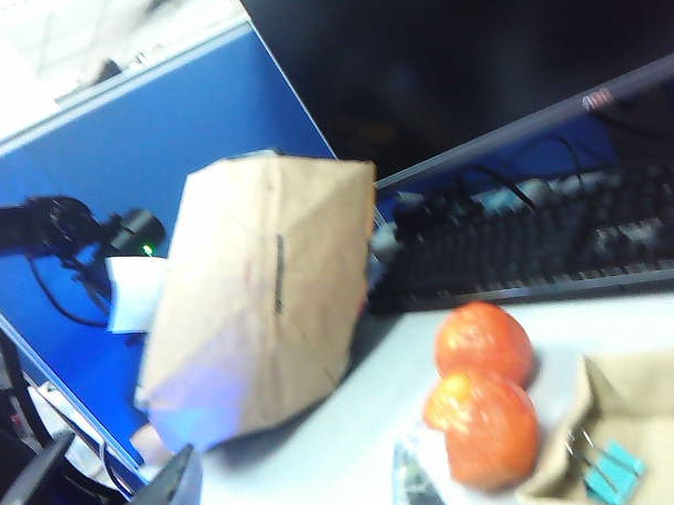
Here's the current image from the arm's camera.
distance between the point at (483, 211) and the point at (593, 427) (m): 0.379
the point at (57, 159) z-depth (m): 0.695
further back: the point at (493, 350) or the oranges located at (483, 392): point at (493, 350)
